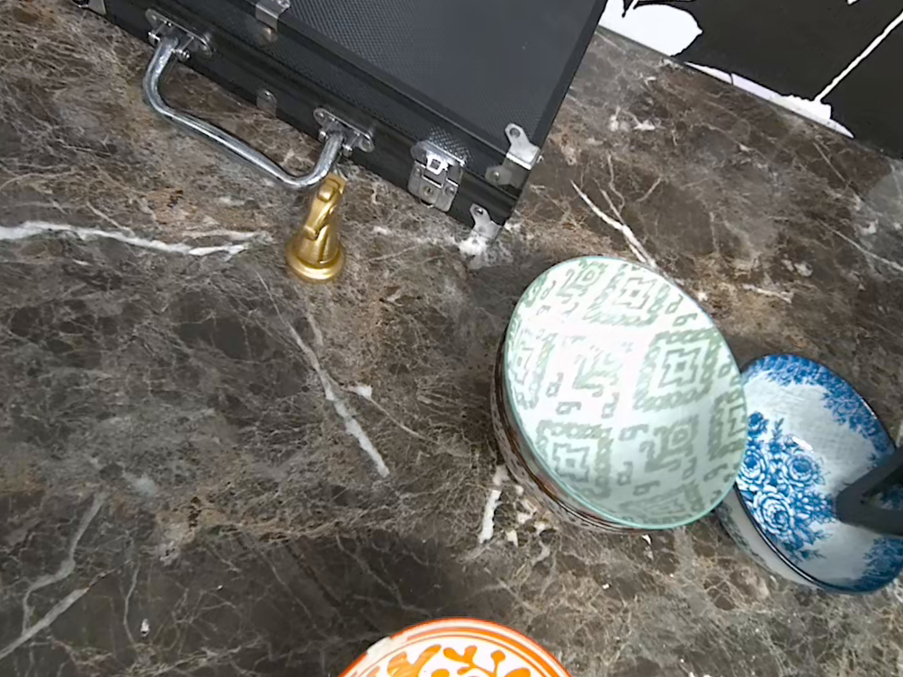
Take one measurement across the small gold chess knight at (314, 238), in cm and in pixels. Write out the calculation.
Real size ≈ 4.7 cm
Opposite edges: (314, 281), (316, 187)
Apparent size = √((316 − 314)² + (281 − 187)²) = 94 px
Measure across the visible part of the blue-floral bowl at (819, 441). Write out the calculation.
Real size ≈ 10.9 cm
Opposite edges: (808, 584), (840, 376)
Apparent size = √((840 − 808)² + (584 − 376)²) = 210 px
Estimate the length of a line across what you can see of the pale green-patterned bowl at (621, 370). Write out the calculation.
Real size ≈ 11.8 cm
Opposite edges: (567, 262), (682, 524)
Apparent size = √((682 − 567)² + (524 − 262)²) = 286 px
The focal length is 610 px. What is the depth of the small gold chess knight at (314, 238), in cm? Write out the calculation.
Distance = focal length × real size / apparent size = 610 × 4.7 / 94 = 30.5 cm
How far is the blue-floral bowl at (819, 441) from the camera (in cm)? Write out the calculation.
Distance = focal length × real size / apparent size = 610 × 10.9 / 210 = 31.7 cm
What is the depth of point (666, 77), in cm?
50.0
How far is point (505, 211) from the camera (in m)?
0.341
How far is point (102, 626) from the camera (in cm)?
22.5
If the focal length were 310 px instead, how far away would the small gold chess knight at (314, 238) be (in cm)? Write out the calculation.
Distance = focal length × real size / apparent size = 310 × 4.7 / 94 = 15.5 cm
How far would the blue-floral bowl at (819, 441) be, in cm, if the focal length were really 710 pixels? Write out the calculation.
Distance = focal length × real size / apparent size = 710 × 10.9 / 210 = 36.9 cm
